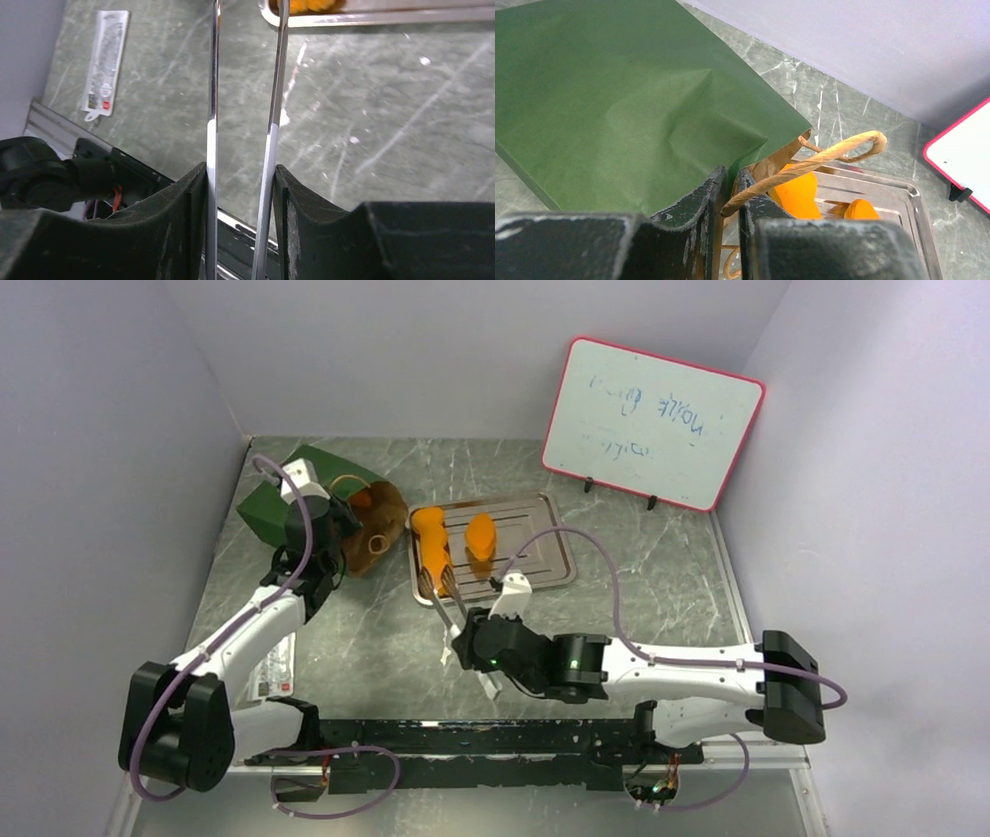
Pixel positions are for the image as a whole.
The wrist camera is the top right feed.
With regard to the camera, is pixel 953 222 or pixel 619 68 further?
pixel 953 222

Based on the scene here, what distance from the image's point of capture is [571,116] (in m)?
0.199

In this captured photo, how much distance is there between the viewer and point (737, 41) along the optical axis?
0.461 meters

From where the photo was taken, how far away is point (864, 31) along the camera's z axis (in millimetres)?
442

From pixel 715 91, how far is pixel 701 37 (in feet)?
0.230

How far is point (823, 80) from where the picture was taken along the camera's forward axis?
510 millimetres

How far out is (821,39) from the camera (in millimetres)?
469

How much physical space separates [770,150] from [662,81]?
107 mm

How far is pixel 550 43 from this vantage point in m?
0.215

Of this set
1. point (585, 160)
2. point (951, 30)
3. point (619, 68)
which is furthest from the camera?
point (951, 30)

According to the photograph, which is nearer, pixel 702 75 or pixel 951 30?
pixel 702 75

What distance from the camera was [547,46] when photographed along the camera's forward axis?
0.214 meters

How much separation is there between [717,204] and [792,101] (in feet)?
1.282

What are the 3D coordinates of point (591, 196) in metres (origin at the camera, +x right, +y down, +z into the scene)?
(-0.112, 0.041, 0.186)

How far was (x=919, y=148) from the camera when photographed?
0.542m

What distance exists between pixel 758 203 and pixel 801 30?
448mm

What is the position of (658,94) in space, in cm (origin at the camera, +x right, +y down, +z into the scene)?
(-6.7, -3.8, 20.4)
